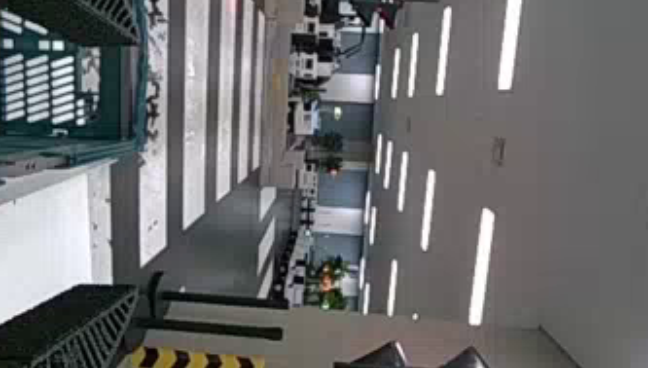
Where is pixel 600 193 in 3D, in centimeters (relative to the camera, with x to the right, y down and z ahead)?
(162.6, 5.4, 259.1)

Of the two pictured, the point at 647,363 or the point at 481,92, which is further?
the point at 481,92

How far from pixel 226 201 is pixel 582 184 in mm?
3248

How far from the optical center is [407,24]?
9100mm

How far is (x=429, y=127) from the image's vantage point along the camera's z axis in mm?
6897

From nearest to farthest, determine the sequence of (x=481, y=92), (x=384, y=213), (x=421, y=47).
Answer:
(x=481, y=92) → (x=421, y=47) → (x=384, y=213)

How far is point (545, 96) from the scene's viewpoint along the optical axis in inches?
129.09

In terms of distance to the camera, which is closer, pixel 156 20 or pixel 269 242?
pixel 156 20

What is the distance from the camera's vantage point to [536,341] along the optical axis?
116.90 inches

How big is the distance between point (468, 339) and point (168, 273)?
2112 mm

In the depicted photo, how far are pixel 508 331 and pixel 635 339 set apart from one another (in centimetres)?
89.2

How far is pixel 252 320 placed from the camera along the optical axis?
304.9cm

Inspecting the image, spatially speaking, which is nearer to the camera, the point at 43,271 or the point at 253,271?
the point at 43,271

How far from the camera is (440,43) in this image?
644.5 centimetres

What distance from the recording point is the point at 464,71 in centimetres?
527.6

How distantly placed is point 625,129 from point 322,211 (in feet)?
35.472

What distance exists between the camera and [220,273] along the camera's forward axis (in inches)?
179.31

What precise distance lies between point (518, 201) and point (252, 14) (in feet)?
12.133

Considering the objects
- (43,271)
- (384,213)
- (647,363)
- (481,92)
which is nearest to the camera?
(43,271)

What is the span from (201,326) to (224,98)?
7.881 ft

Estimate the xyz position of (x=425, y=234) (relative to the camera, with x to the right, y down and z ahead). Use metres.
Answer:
(1.537, 0.769, 6.628)

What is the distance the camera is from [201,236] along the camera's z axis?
3726 millimetres

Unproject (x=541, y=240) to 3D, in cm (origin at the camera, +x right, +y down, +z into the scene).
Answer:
(160.5, 41.4, 324.1)
